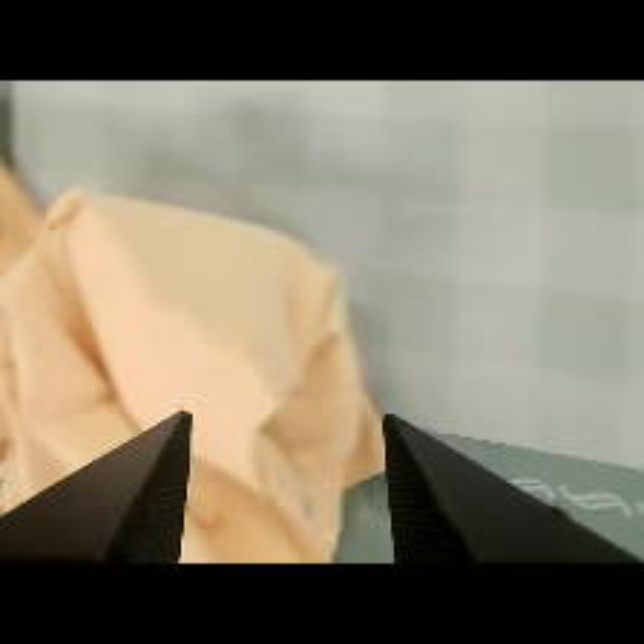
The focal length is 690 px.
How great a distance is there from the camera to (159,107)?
377mm

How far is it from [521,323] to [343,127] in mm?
133

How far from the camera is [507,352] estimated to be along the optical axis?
0.338 metres

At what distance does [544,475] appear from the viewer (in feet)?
1.098

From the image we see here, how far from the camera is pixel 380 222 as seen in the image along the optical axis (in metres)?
0.349

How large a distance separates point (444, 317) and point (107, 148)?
8.15 inches

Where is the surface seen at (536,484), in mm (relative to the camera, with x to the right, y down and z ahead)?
(115, 74, 336)

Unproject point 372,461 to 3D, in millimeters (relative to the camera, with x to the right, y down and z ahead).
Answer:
(36, 64, 343)

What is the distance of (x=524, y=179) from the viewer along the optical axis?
332 mm

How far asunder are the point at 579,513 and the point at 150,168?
28.4 centimetres

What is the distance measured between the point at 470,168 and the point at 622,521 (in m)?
0.184

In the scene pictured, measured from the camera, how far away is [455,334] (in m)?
0.343

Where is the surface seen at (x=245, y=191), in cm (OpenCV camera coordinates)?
(-2.9, -7.5, 36.6)

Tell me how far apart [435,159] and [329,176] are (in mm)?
54

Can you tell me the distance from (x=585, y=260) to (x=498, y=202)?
4.9 cm

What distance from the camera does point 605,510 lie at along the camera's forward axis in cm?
32.9

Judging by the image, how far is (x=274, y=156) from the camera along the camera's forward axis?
362 mm

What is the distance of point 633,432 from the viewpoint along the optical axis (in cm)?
32.9
